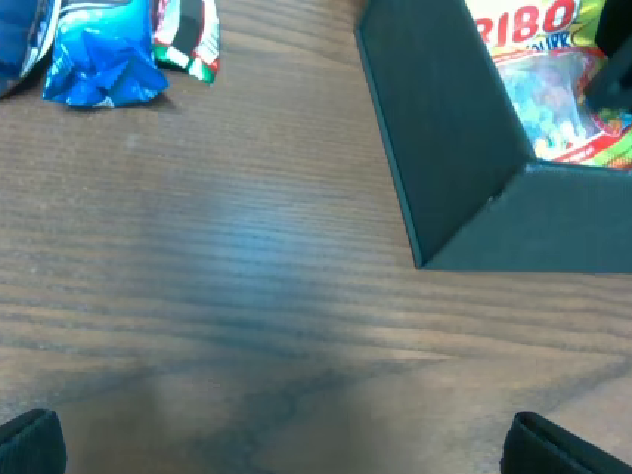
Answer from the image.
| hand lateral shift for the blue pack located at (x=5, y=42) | Left: 12 cm |
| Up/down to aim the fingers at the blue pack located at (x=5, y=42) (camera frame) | Up |
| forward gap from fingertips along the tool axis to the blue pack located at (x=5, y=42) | 15 cm |
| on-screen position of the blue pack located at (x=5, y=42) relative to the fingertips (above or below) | Above |
